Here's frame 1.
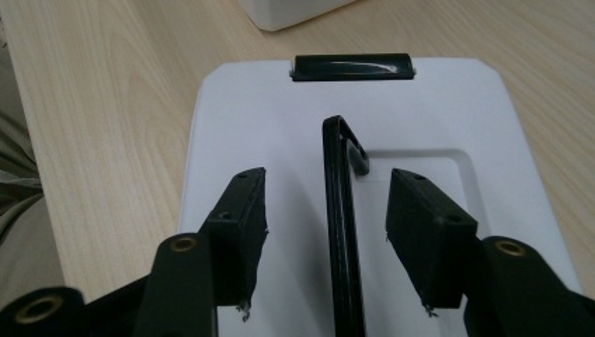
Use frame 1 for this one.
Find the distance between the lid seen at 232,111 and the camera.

16.4 cm

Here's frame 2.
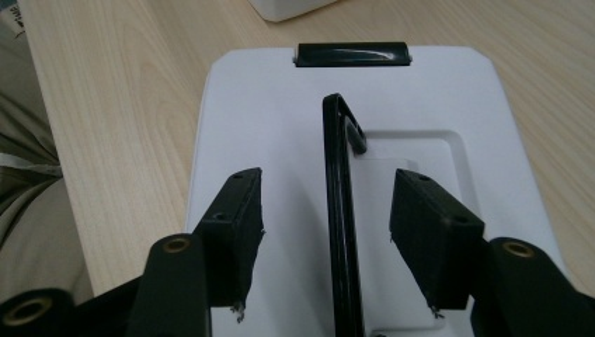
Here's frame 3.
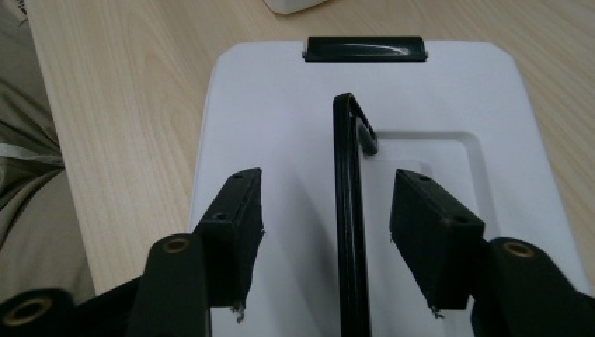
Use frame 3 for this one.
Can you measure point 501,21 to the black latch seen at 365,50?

12.7 cm

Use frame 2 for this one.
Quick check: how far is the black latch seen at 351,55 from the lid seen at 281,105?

5.2 cm

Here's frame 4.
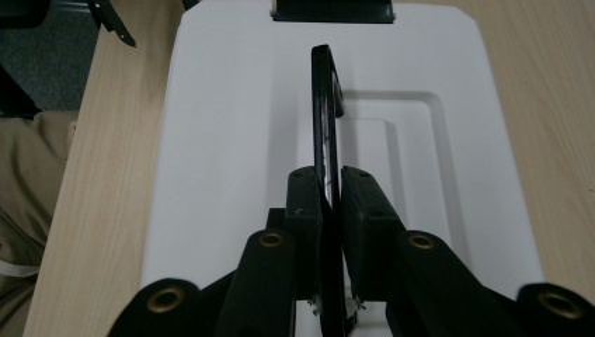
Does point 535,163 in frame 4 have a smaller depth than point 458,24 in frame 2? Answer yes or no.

no

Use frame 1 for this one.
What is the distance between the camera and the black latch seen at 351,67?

16.9 cm

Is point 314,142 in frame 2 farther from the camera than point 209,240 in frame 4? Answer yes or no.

yes

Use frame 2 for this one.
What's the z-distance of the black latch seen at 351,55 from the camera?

17.9 cm

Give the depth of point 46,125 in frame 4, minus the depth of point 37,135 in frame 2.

6.0 cm

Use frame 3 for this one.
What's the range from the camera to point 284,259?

13.9 cm

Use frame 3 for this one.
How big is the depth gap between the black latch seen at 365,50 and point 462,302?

9.5 cm

